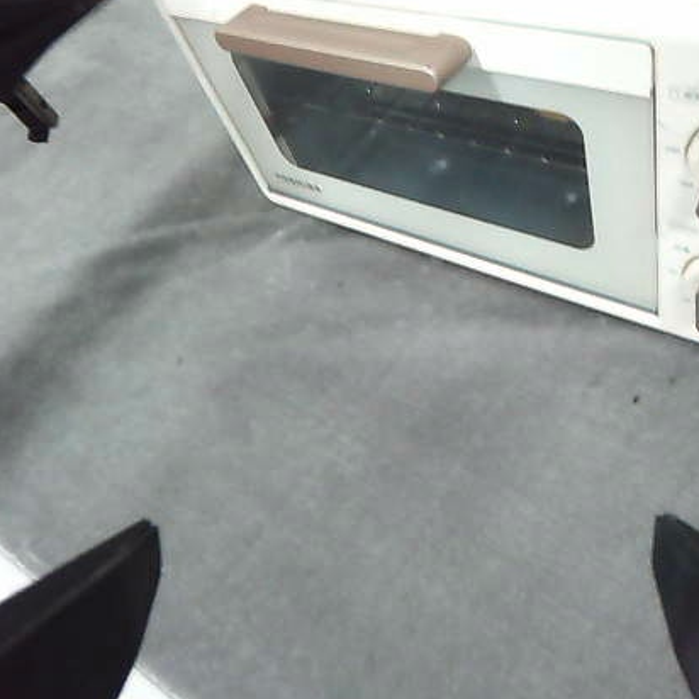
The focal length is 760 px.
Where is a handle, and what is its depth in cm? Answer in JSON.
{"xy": [370, 55], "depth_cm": 33.5}
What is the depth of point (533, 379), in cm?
44.3
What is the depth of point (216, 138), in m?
0.665
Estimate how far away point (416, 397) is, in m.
0.458
